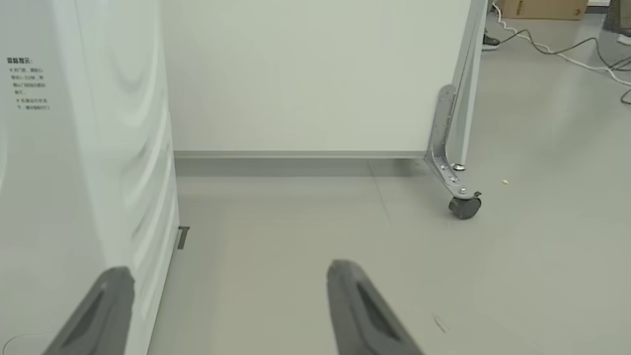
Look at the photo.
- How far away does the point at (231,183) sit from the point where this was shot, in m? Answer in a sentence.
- The point at (231,183) sits 1.160 metres from the camera.
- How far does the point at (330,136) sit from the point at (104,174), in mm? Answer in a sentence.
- The Euclidean distance from the point at (104,174) to the point at (330,136) measures 716 millimetres.
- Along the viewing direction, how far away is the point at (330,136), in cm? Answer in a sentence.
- The estimated depth of the point at (330,136) from the camera is 115.2 centimetres.
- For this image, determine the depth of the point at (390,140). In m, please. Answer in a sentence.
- The point at (390,140) has a depth from the camera of 1.177 metres.
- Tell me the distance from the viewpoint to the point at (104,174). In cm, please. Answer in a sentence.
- The z-distance from the camera to the point at (104,174) is 48.5 centimetres.
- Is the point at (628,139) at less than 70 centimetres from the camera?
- No.
